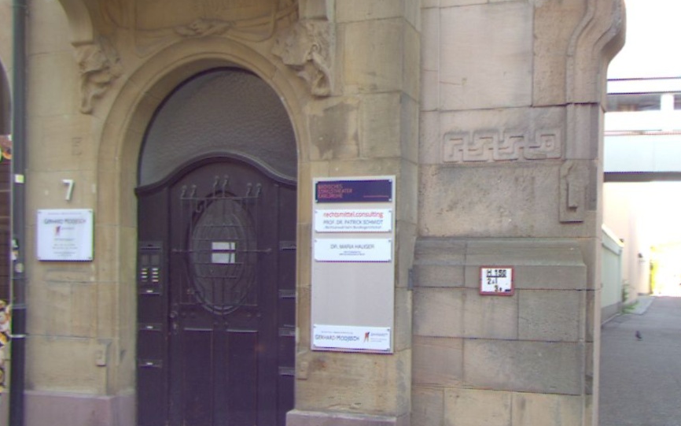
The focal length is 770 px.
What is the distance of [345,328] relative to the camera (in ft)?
18.0

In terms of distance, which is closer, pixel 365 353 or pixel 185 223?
pixel 365 353

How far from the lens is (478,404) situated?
5342 millimetres

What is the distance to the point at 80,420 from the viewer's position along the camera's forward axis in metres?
6.28

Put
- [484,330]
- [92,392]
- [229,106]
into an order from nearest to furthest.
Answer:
[484,330] → [92,392] → [229,106]

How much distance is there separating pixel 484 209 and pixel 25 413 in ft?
13.4

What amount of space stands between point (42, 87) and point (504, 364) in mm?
4292

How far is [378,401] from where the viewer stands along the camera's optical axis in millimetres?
5342

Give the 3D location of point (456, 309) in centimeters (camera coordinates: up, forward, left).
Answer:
(-67, 549, -84)

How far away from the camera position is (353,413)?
17.7 feet

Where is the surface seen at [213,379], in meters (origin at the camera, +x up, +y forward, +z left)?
(-1.26, 6.16, 1.00)

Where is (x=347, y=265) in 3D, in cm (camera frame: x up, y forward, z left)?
(-36, 550, -5)

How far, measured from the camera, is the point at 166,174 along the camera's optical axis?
6.50 meters

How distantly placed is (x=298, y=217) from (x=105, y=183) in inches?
69.5

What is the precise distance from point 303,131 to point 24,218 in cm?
259

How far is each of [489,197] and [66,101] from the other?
3526mm

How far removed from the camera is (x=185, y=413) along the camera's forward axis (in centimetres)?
628

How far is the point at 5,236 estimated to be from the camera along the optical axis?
6.50 m

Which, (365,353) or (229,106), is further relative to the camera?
(229,106)

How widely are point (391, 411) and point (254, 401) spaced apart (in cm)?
122

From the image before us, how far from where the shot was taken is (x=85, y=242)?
6.45 meters

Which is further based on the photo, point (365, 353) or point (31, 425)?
point (31, 425)

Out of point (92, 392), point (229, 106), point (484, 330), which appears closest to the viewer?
point (484, 330)
